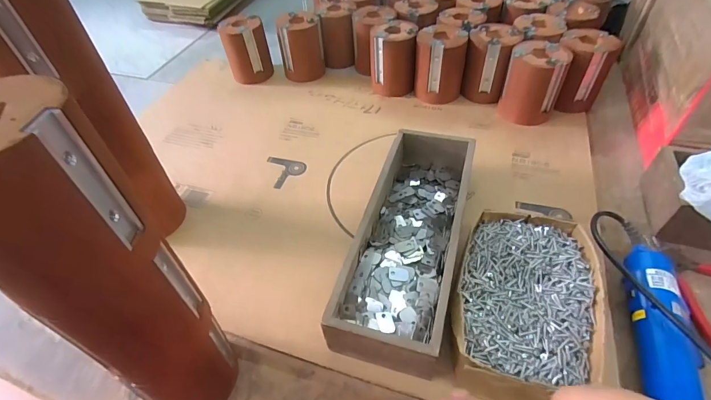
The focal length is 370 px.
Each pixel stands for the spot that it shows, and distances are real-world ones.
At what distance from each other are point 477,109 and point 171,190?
477 mm

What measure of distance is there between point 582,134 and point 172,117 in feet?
2.162

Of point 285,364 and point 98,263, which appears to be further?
point 285,364

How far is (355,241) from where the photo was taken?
370 mm

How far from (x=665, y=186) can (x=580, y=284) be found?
0.648ft

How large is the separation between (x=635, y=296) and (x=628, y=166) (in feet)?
0.776

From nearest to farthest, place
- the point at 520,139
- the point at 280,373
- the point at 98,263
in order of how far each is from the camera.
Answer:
the point at 98,263, the point at 280,373, the point at 520,139

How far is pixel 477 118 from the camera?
1.937ft

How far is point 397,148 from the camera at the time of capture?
1.534 ft

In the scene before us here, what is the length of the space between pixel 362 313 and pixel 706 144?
0.460m

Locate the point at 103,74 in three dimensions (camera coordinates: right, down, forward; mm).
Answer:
(-238, -119, 348)

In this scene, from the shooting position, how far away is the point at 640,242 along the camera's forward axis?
1.338 ft

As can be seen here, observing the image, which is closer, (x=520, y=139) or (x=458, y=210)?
(x=458, y=210)

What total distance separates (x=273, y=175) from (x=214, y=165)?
9.9 centimetres

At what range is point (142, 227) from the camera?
214mm

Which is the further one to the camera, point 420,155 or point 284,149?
point 284,149

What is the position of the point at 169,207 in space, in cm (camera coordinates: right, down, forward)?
(-22.8, 0.9, 45.1)

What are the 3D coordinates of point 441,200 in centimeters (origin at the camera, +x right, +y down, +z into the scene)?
(10.7, 0.0, 46.4)

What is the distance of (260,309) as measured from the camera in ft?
1.309

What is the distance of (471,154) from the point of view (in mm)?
455

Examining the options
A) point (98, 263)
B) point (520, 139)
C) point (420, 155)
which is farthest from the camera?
point (520, 139)

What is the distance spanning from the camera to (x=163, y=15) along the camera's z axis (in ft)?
2.985

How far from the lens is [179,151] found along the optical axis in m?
0.584
